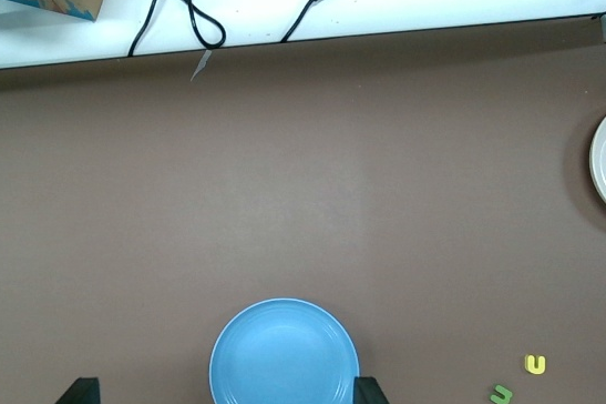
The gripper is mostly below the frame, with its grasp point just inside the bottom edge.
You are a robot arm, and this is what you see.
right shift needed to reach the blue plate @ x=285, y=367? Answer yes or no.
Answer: yes
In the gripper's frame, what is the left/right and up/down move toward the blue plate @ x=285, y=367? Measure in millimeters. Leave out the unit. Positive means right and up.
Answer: 51, -170
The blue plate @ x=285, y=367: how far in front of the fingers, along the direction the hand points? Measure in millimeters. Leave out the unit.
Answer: 406
